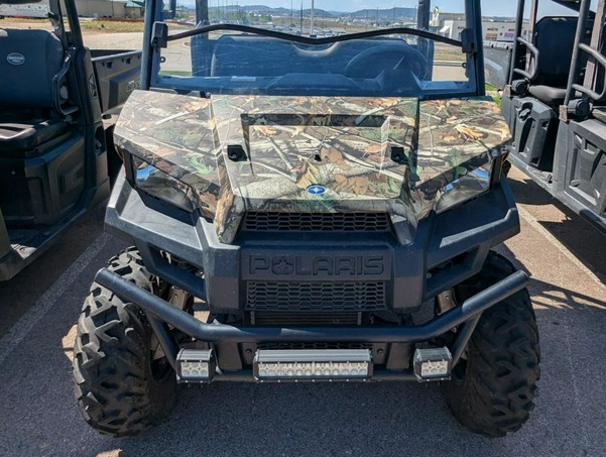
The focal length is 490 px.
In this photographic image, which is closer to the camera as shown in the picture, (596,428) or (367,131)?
(367,131)

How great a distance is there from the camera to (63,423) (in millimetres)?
2682

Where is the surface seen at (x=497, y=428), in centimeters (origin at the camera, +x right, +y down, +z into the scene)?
(91, 92, 234)

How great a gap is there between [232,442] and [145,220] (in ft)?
3.99

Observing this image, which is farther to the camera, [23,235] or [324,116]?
[23,235]

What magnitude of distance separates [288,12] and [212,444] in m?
2.30

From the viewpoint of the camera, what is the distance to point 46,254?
4.49 m

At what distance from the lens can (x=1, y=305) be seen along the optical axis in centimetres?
372

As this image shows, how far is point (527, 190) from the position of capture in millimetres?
6359

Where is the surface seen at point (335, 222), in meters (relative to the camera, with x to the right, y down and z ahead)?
(0.13, -0.03, 1.94)

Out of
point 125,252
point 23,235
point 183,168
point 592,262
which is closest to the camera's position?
point 183,168

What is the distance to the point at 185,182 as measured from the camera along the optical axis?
80.8 inches

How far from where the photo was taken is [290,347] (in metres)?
2.06

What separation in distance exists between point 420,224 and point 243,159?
776mm

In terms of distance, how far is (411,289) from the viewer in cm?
193

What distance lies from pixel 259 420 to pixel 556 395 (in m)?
1.68

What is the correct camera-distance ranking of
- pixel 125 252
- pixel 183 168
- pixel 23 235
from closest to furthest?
pixel 183 168 → pixel 125 252 → pixel 23 235

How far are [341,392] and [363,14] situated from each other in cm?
215

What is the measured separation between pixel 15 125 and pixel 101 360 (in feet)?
8.47

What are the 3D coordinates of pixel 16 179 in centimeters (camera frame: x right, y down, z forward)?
(-211, -38, 371)

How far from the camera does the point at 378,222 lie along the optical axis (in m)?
1.94

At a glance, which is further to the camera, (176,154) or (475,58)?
(475,58)

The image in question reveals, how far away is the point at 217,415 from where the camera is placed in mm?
2726
